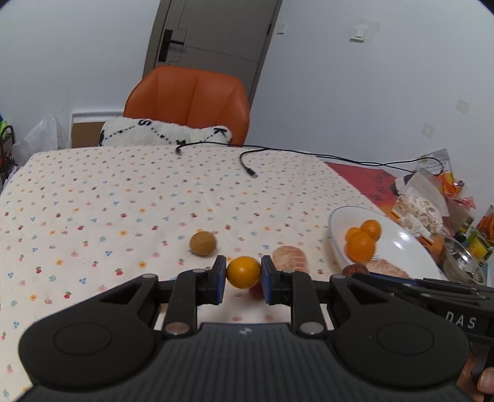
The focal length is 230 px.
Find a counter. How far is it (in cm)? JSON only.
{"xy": [108, 201], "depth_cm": 25.9}
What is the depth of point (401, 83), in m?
0.731
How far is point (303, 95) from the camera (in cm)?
126.6
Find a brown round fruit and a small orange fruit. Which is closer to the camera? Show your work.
Brown round fruit: pixel (202, 244), depth ≈ 22.5 cm
Small orange fruit: pixel (243, 272), depth ≈ 13.3 cm
Compare the depths: 13.3 < 22.5
Closer: small orange fruit
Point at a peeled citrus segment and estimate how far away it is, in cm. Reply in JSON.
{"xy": [291, 259], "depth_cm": 23.8}
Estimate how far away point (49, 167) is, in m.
0.278
